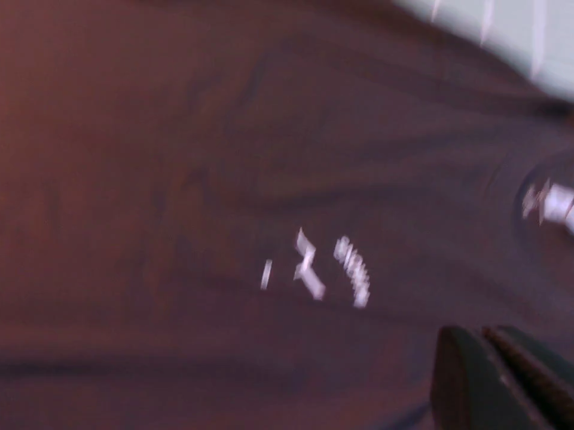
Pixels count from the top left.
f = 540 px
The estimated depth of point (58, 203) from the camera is 15 inches.
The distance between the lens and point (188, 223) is 15 inches.
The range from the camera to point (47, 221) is 14 inches.
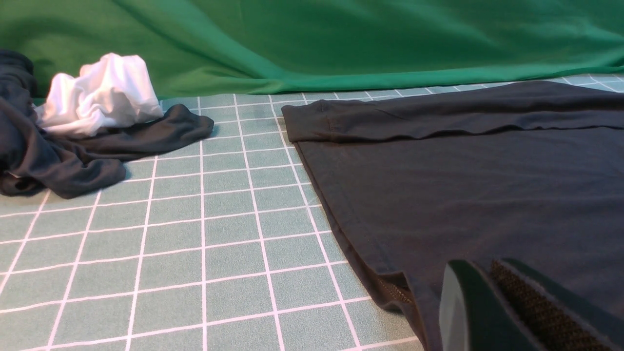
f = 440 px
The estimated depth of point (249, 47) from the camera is 24 inches.
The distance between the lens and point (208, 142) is 20 inches.
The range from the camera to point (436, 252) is 14 inches.
